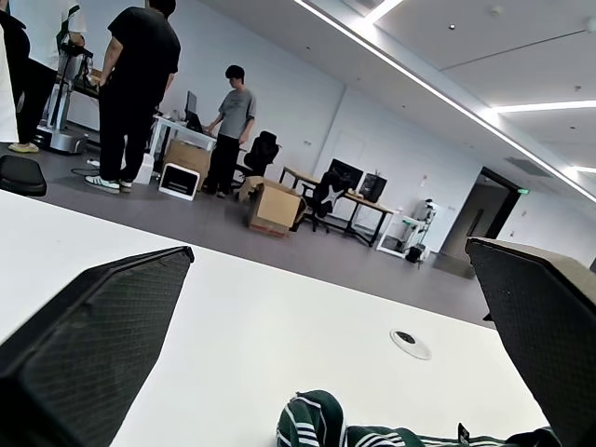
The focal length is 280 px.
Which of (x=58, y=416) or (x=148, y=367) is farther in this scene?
(x=148, y=367)

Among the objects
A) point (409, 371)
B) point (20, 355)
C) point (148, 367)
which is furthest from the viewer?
point (409, 371)

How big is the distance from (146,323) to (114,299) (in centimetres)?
1.4

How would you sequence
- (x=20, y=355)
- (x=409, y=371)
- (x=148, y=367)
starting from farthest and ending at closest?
(x=409, y=371), (x=148, y=367), (x=20, y=355)

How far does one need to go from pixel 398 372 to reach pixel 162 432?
313mm

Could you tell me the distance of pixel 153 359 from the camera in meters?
0.076

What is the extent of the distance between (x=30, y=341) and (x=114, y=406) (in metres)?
0.025

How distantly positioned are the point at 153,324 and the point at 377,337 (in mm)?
458

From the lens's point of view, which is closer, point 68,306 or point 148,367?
point 68,306

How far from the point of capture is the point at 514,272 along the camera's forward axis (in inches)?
2.94

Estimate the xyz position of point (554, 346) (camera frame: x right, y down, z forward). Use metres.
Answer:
(0.055, 0.024, 0.063)

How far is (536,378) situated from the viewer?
0.069 m

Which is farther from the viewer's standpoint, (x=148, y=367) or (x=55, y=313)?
(x=148, y=367)

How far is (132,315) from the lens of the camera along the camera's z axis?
0.067 metres

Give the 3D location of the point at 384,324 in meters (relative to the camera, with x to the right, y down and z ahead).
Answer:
(0.147, 0.164, 0.539)

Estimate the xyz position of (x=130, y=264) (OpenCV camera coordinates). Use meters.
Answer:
(-0.043, 0.006, 0.068)

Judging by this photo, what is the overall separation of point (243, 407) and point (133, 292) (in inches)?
8.95

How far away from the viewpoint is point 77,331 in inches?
2.10

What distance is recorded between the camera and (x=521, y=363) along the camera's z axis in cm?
7.3

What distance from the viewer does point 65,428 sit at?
5.0 cm

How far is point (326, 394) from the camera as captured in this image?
9.96 inches

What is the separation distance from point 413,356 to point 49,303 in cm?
50.5

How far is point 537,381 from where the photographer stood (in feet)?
0.225
